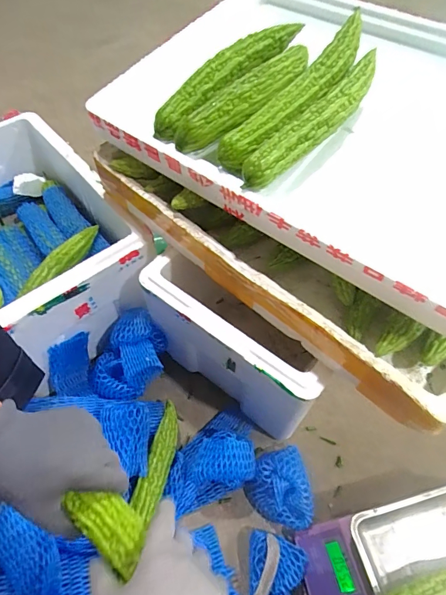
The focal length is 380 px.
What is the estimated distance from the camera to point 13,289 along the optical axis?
0.647m

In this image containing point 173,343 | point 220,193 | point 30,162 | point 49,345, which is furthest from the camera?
point 30,162

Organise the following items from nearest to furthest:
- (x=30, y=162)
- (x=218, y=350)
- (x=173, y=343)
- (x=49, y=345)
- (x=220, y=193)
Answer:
1. (x=220, y=193)
2. (x=218, y=350)
3. (x=49, y=345)
4. (x=173, y=343)
5. (x=30, y=162)

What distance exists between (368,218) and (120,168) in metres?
0.369

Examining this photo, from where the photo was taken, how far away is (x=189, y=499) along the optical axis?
59.0cm

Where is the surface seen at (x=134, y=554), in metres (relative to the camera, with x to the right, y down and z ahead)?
(-0.074, 0.215, 0.321)

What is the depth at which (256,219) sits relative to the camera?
1.492 ft

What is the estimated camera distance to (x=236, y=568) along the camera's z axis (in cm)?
55.5

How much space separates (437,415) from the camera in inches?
15.00

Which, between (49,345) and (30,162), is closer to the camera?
(49,345)

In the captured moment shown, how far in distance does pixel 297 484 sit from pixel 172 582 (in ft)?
1.000

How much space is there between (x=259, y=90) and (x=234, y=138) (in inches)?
3.79

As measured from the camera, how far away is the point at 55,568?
1.554ft

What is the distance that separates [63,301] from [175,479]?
1.036ft

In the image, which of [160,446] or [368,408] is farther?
[368,408]

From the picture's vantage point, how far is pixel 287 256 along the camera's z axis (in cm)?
49.1

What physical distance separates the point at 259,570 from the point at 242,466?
13.3cm

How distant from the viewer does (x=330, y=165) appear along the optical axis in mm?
499

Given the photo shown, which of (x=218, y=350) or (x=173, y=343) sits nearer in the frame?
(x=218, y=350)

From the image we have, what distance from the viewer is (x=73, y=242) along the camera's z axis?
0.641 m

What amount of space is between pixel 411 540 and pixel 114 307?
21.03 inches

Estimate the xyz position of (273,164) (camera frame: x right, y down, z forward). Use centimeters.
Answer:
(5.7, -15.0, 43.4)

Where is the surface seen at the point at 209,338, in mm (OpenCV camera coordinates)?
(-18, 54, 509)
